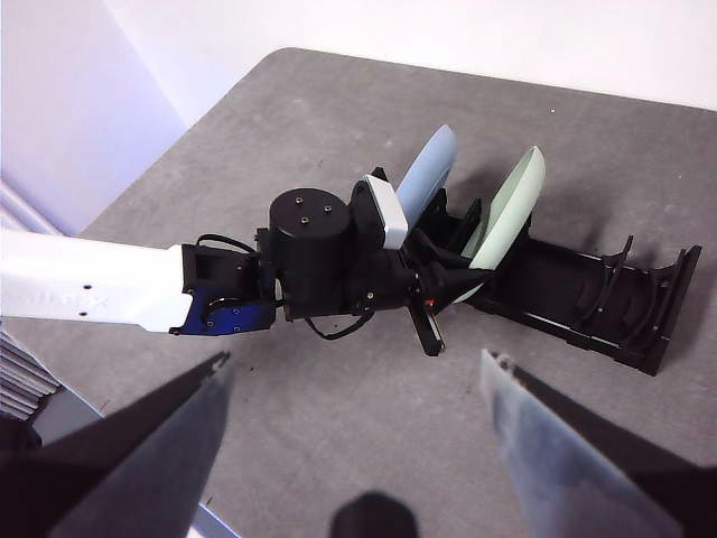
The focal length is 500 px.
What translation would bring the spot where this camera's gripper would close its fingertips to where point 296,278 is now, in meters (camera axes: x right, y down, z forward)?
(-0.058, -0.017, 0.279)

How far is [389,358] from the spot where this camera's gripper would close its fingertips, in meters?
0.490

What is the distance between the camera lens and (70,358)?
2.425 feet

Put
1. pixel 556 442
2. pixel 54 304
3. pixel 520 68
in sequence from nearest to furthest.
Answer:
pixel 556 442 → pixel 54 304 → pixel 520 68

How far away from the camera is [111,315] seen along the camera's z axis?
1.269 ft

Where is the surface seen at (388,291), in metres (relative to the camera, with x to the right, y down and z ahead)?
(0.018, 0.021, 0.436)

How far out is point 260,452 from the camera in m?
0.586

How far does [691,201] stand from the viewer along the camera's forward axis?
0.635m

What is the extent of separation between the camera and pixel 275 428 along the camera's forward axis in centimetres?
59.9

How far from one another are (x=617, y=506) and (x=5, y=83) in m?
1.521

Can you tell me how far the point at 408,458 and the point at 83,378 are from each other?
18.77 inches

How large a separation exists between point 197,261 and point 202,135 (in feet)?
2.169

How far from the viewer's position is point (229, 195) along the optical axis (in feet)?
2.839

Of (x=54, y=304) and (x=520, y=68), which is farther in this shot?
(x=520, y=68)

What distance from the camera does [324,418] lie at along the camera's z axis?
0.591m

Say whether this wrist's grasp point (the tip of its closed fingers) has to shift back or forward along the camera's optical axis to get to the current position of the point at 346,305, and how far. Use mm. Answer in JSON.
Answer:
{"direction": "forward", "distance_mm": 314}

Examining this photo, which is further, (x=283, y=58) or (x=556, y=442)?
(x=283, y=58)

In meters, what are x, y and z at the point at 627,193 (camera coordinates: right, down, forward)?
(0.341, -0.097, 0.665)

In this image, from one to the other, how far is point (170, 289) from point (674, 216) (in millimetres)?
588

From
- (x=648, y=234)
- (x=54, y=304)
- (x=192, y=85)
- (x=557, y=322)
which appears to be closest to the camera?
(x=54, y=304)

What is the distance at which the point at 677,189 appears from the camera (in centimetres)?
64.9

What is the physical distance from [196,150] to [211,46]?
17.60 inches

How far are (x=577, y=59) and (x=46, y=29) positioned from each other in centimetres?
122.0

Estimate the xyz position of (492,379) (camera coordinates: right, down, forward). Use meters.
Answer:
(0.032, 0.029, 0.130)

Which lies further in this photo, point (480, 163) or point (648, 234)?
point (480, 163)

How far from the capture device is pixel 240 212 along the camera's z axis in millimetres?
834

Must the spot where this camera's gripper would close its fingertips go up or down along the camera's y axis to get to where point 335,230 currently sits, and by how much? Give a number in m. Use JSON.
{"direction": "up", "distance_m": 0.055}
